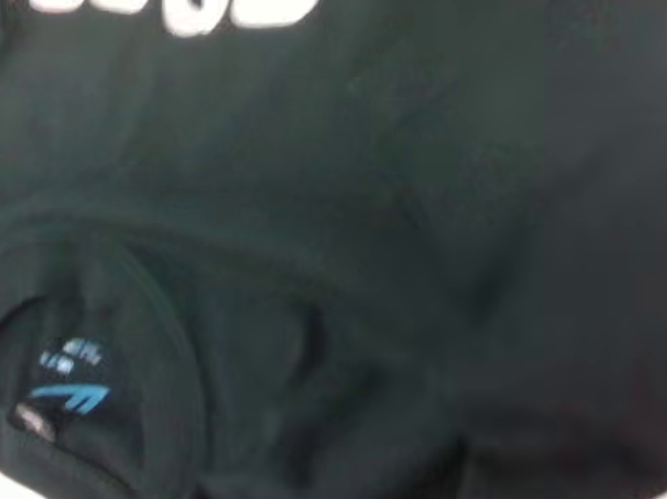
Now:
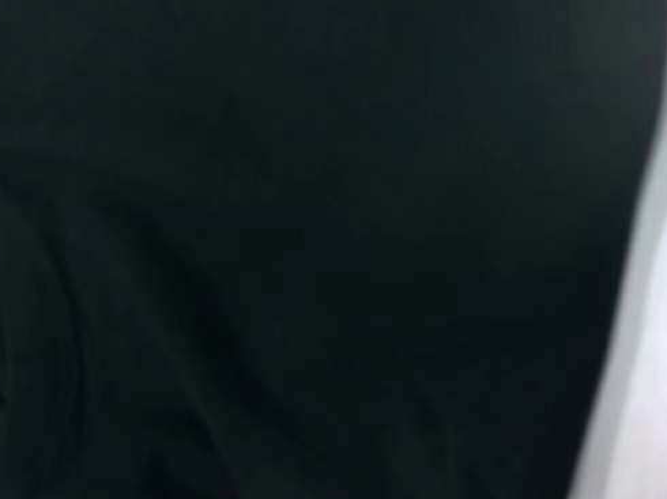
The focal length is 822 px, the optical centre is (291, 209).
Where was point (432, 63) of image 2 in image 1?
[636, 355]
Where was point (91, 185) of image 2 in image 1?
[236, 462]
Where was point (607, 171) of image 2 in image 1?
out of view
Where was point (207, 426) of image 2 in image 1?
out of view
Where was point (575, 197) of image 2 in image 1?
out of view
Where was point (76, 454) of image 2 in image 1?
out of view
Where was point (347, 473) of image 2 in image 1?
out of view
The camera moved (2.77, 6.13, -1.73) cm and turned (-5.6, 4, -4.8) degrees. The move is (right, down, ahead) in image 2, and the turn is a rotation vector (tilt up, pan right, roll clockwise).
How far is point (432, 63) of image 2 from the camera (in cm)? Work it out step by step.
In image 1: (636, 355)
Lens distortion: small
Without the rotation = (636, 355) rotated by (5.6, -4, 4.8) degrees = (557, 295)
Parallax in y = 295 - 63 = 232 px
Pixels from centre = 295 - 209 = 86 px
Depth = (focal length * move down - pixels from centre * move ahead) / parallax = (822 * 6.13 - 86 * (-1.73)) / 232 = (5038.86 - (-148.78)) / 232 = 5187.64 / 232 = 22.4 cm
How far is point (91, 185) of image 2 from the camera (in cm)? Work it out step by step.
In image 1: (236, 462)
Lens distortion: small
Without the rotation = (236, 462) rotated by (5.6, -4, 4.8) degrees = (163, 370)
Parallax in y = 370 - 185 = 185 px
Pixels from centre = 370 - 209 = 161 px
Depth = (focal length * move down - pixels from centre * move ahead) / parallax = (822 * 6.13 - 161 * (-1.73)) / 185 = (5038.86 - (-278.53)) / 185 = 5317.39 / 185 = 28.7 cm
